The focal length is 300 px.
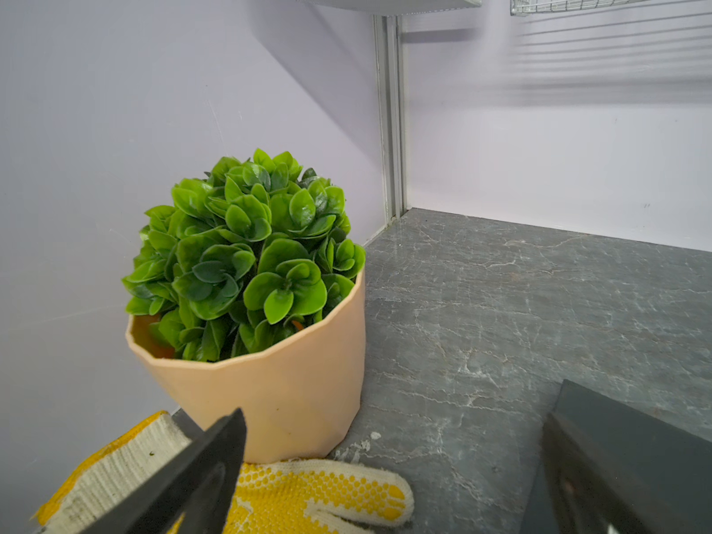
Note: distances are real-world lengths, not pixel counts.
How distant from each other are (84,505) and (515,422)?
28.9 centimetres

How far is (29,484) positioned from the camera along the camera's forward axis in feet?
0.833

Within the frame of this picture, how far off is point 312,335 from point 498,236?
1.291 ft

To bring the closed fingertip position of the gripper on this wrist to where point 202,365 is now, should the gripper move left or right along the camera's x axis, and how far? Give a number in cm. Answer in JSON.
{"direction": "left", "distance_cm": 7.6}

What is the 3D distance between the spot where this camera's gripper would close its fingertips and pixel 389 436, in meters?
0.152

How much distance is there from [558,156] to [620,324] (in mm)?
260

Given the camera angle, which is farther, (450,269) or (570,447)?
(450,269)

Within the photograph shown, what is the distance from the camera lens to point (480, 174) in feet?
1.647

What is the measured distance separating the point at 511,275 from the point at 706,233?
0.284 metres

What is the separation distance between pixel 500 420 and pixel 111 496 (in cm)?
26.6

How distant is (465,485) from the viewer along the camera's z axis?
19.3 cm

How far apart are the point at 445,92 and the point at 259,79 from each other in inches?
11.80

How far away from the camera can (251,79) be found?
332mm

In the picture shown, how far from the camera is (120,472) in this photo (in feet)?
0.713

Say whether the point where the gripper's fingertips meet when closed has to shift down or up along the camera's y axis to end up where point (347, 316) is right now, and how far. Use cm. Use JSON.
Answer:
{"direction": "up", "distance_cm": 2.4}

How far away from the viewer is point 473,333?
11.71 inches

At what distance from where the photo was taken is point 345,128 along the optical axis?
0.461m

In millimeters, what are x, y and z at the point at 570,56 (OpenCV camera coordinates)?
(290, -266, 374)

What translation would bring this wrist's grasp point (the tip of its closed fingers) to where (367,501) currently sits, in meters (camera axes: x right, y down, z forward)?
(-0.001, 0.083, 0.090)

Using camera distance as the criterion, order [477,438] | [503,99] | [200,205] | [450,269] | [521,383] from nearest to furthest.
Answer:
1. [200,205]
2. [477,438]
3. [521,383]
4. [450,269]
5. [503,99]

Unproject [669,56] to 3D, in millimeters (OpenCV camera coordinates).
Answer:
(379, -238, 322)

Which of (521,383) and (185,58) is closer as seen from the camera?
(521,383)

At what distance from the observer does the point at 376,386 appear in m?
0.265

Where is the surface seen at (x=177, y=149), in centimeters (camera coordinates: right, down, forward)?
(-16.0, -10.0, 29.0)

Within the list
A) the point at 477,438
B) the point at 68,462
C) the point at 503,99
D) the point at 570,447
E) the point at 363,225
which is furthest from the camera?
the point at 363,225

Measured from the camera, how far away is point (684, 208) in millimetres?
367
